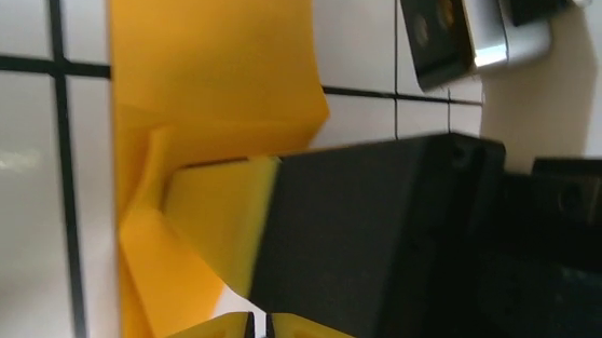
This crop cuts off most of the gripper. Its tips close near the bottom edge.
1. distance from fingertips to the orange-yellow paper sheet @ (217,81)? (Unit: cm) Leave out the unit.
8.4
